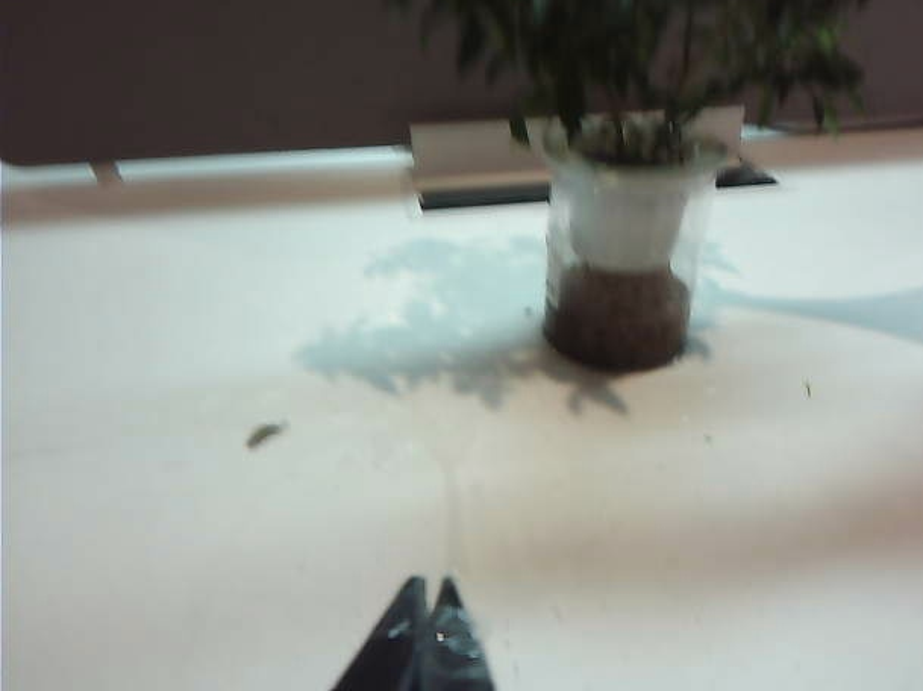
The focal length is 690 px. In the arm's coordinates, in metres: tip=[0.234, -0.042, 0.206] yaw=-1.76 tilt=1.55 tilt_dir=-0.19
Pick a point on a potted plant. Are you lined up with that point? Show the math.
Potted plant: pixel (617, 40)
Spot straight below the gripper: below the image
Offset right in the image ≈ 0.060 m
Offset up in the image ≈ 0.266 m
Image right, in the arm's axes = (cos(yaw), sin(yaw)) = (cos(-1.76), sin(-1.76)) = (-0.188, -0.982)
Image up, in the arm's axes = (-sin(yaw), cos(yaw)) = (0.982, -0.188)
Move = offset right × image right + offset up × image up = 0.060 × (-0.188, -0.982) + 0.266 × (0.982, -0.188) = (0.250, -0.109) m
Target = tip + move = (0.234, -0.042) + (0.250, -0.109) = (0.484, -0.151) m
Length of the move = √(0.250² + (-0.109)²) = 0.273 m
Lined up (within 0.02 m)? 0.273 ≥ 0.02, so no
